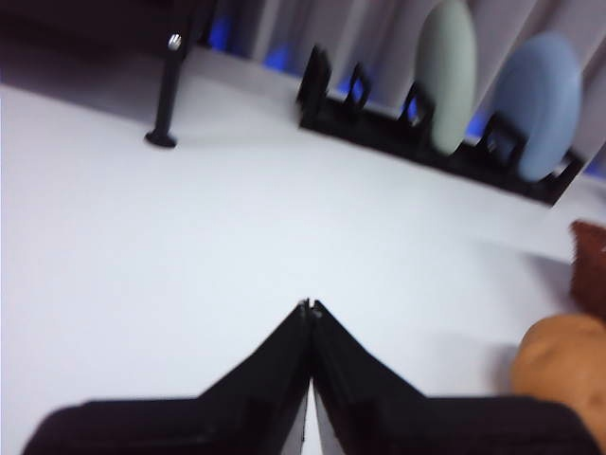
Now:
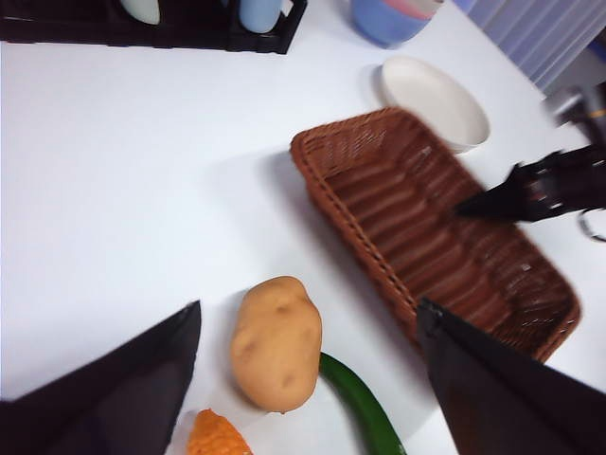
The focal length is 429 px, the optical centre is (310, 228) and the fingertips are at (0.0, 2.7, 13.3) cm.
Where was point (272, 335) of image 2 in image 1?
[577, 348]
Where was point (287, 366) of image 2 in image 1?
[596, 383]
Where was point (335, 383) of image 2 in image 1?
out of view
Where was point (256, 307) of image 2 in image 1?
[552, 325]
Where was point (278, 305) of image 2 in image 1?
[582, 327]
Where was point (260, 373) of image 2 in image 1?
[560, 380]
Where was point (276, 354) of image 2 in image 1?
[581, 366]
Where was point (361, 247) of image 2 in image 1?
out of view
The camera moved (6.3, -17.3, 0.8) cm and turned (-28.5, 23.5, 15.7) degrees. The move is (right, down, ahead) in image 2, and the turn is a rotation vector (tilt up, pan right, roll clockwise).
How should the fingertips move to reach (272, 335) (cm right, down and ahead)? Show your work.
Match in image 1: (577, 348)
Lens distortion: small
Corrected for the turn = (577, 348) rotated by (28.5, -23.5, -15.7) degrees = (367, 83)
Shift in y = 83 − 335 = -252 px
Pixels from centre = 83 − 228 = -145 px
Depth = (focal length × move down − pixels from centre × move ahead) ÷ shift = (429 × (-17.3) − (-145) × 0.8) ÷ (-252) = (-7421.7 − (-116)) ÷ (-252) = -7305.7 ÷ (-252) = 29.0 cm
Right of the camera = (x − centre x) × depth ÷ focal length = (272 − 310) × 29.0 ÷ 429 = -2.6 cm
Down from the camera = (y − centre y) × depth ÷ focal length = (335 − 228) × 29.0 ÷ 429 = 7.2 cm
From the fingertips = (right, down, depth) − fingertips = (-2.6, 7.2, 29.0) − (0.0, 2.7, 13.3) = (-2.6, 4.5, 15.7) cm
Between the fingers? no
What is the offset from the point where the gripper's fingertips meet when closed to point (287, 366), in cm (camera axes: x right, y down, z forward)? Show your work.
Match in image 1: (596, 383)
Lens distortion: small
Corrected for the turn = (596, 383) rotated by (28.5, -23.5, -15.7) degrees = (383, 109)
Shift in y = 109 − 366 = -257 px
Pixels from centre = 109 − 228 = -119 px
Depth = (focal length × move down − pixels from centre × move ahead) ÷ shift = (429 × (-17.3) − (-119) × 0.8) ÷ (-257) = (-7421.7 − (-95.2)) ÷ (-257) = -7326.5 ÷ (-257) = 28.5 cm
Right of the camera = (x − centre x) × depth ÷ focal length = (287 − 310) × 28.5 ÷ 429 = -1.5 cm
Down from the camera = (y − centre y) × depth ÷ focal length = (366 − 228) × 28.5 ÷ 429 = 9.2 cm
From the fingertips = (right, down, depth) − fingertips = (-1.5, 9.2, 28.5) − (0.0, 2.7, 13.3) = (-1.5, 6.5, 15.2) cm
Between the fingers? no
